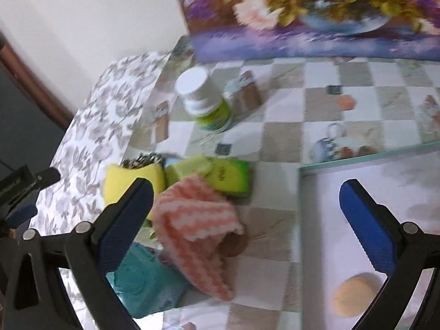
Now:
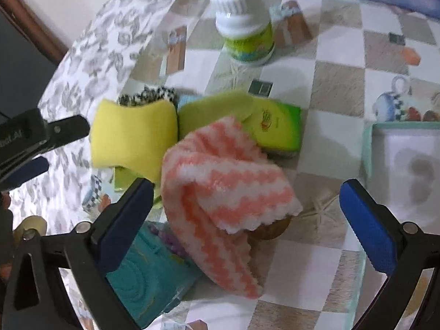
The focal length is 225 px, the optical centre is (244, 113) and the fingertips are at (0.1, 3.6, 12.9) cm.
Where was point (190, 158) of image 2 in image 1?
[168, 200]
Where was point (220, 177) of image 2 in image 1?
[186, 210]
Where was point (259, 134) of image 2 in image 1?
[217, 183]
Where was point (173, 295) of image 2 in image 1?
[165, 295]
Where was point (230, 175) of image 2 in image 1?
[192, 208]
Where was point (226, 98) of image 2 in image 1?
[194, 161]
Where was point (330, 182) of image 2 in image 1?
[275, 213]
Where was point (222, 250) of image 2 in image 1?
[195, 260]
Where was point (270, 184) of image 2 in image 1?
[219, 214]
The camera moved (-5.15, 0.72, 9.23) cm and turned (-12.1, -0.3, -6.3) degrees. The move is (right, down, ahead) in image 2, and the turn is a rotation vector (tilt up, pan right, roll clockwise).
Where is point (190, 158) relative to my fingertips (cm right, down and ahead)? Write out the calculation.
Match in image 1: (168, 200)
Lens distortion: too large to triangulate
Depth: about 12.7 cm
Right of the camera = (x - centre x) * depth / focal length = (190 - 244) * 12.7 / 225 = -3.0 cm
Down from the camera = (y - centre y) * depth / focal length = (158 - 113) * 12.7 / 225 = 2.5 cm
Offset = (right, down, depth) - fingertips = (-3.0, 2.5, 12.7) - (0.1, 3.6, 12.9) = (-3.1, -1.1, -0.2) cm
Would closing now pinch that exact spot? maybe
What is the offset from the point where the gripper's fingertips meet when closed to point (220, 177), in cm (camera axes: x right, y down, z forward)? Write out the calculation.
Match in image 1: (186, 210)
Lens distortion: too large to triangulate
Depth: about 11.9 cm
Right of the camera = (x - centre x) * depth / focal length = (220 - 244) * 11.9 / 225 = -1.3 cm
Down from the camera = (y - centre y) * depth / focal length = (177 - 113) * 11.9 / 225 = 3.4 cm
Offset = (right, down, depth) - fingertips = (-1.3, 3.4, 11.9) - (0.1, 3.6, 12.9) = (-1.4, -0.2, -1.0) cm
Would closing now pinch that exact spot? yes
